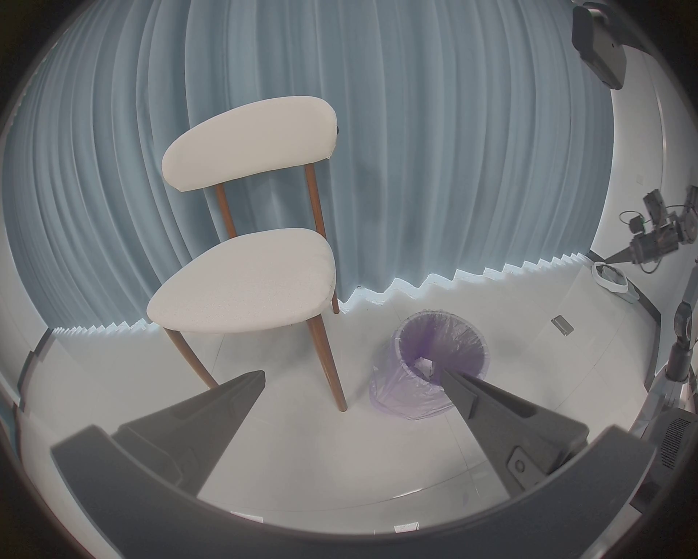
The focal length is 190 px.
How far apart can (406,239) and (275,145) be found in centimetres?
66.4

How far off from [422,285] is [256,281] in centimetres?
91.0

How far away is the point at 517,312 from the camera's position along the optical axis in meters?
0.743

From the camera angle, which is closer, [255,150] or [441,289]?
[255,150]

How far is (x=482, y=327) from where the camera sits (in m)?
0.719

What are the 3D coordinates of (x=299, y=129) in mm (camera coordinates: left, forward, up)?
(117, 366, 356)

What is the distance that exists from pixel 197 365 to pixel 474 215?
49.24 inches

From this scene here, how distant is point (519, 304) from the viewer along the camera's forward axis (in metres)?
0.780

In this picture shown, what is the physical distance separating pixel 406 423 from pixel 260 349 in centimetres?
65.5

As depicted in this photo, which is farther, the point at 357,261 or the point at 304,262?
the point at 357,261

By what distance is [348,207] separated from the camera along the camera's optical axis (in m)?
0.702

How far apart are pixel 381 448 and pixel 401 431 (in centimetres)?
7.9

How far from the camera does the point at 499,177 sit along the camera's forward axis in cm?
65.8

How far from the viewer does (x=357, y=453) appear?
41.8 centimetres

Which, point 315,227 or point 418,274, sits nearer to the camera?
point 315,227

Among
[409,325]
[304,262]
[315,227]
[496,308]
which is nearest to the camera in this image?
[304,262]

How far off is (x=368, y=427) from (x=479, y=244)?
99.9 cm

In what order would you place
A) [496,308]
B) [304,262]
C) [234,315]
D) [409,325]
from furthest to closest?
1. [496,308]
2. [409,325]
3. [304,262]
4. [234,315]

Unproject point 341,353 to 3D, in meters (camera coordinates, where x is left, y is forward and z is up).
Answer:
(0.030, 0.722, -0.295)

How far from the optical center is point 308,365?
690 mm

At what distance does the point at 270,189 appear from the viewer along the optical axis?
0.567m

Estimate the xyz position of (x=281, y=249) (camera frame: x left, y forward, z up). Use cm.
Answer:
(15.5, 41.7, 6.8)

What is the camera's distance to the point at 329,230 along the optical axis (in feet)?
2.300
